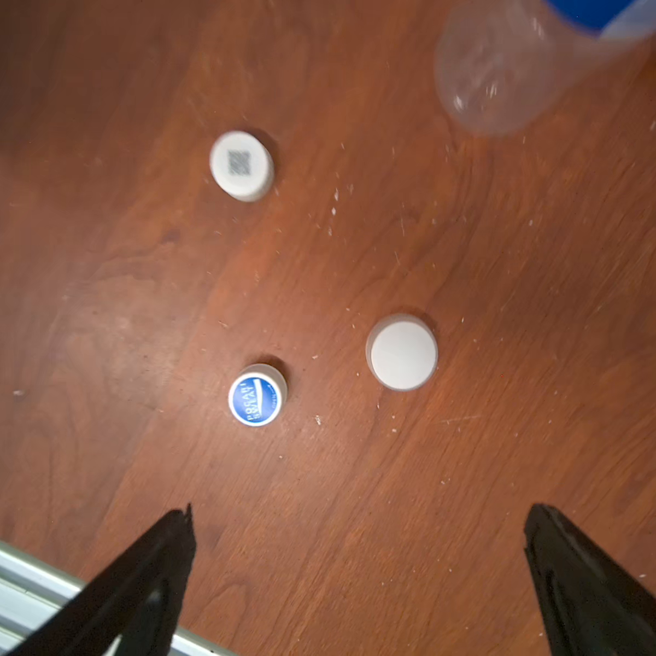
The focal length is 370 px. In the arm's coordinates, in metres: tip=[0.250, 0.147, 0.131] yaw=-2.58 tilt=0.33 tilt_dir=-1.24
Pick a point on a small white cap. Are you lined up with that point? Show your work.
Small white cap: pixel (240, 160)
Going straight down, the gripper lands at: (348, 381)
Offset right in the image ≈ -0.056 m
Offset up in the image ≈ 0.114 m
Image right, in the arm's axes = (cos(yaw), sin(yaw)) = (cos(-2.58), sin(-2.58)) = (-0.846, -0.533)
Image up, in the arm's axes = (-sin(yaw), cos(yaw)) = (0.533, -0.846)
Move = offset right × image right + offset up × image up = -0.056 × (-0.846, -0.533) + 0.114 × (0.533, -0.846) = (0.108, -0.067) m
Goal = tip + move = (0.250, 0.147) + (0.108, -0.067) = (0.358, 0.080) m
Length of the move = √(0.108² + (-0.067)²) = 0.127 m
Lined up (within 0.02 m)? 0.127 ≥ 0.02, so no
